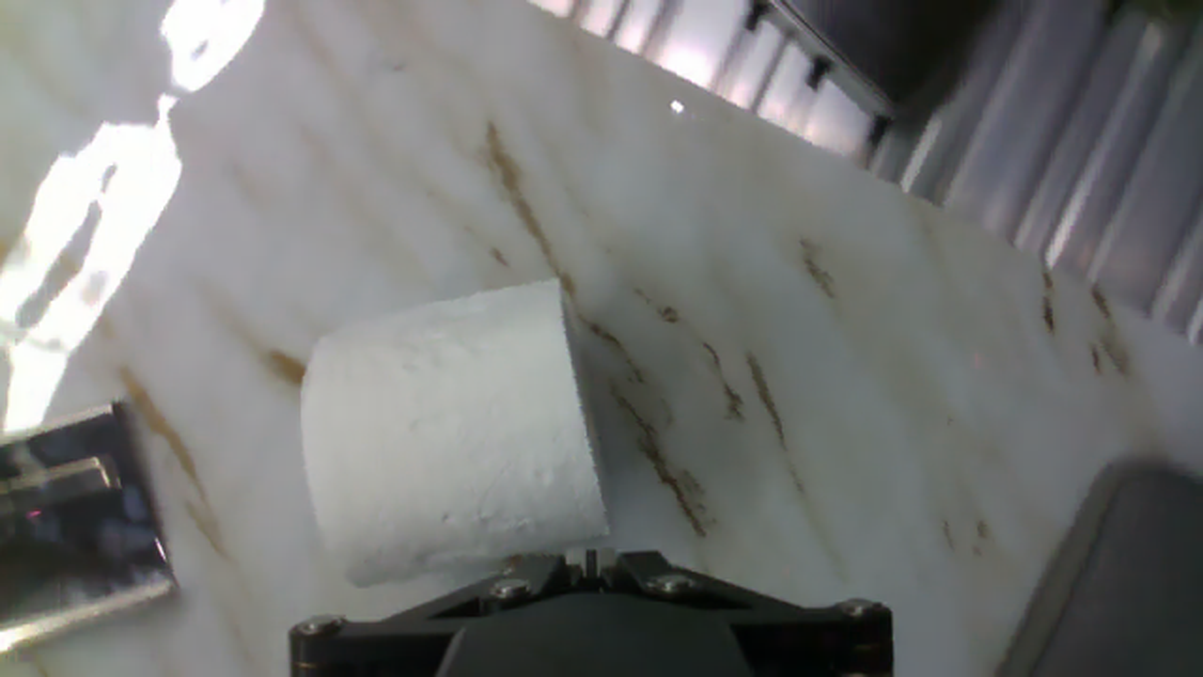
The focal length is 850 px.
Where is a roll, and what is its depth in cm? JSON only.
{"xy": [453, 472], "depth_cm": 32.0}
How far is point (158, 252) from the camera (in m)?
0.419
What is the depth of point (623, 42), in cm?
42.2
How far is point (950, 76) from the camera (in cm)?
42.2
